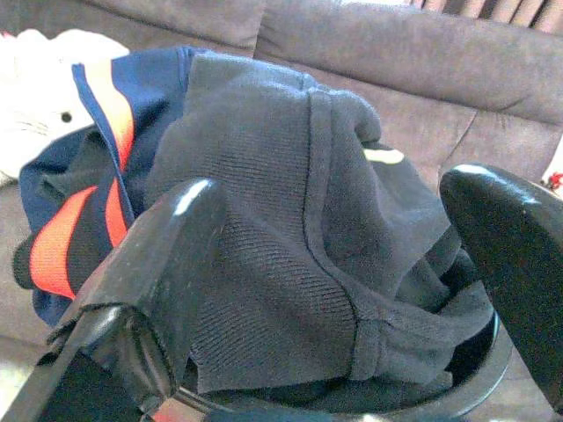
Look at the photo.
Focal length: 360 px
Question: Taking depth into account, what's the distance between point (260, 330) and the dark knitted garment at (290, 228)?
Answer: Approx. 3.4 cm.

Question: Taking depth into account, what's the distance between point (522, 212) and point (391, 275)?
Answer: Approx. 5.8 cm.

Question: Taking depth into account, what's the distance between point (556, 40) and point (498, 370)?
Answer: Approx. 106.3 cm.

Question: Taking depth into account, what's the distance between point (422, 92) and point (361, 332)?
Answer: Approx. 93.2 cm.

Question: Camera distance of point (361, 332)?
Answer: Approx. 11.4 cm.

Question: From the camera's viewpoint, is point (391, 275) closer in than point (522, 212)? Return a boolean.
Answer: False

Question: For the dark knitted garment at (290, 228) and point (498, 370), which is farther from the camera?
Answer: Point (498, 370).

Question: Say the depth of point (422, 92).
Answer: Approx. 91.3 cm.

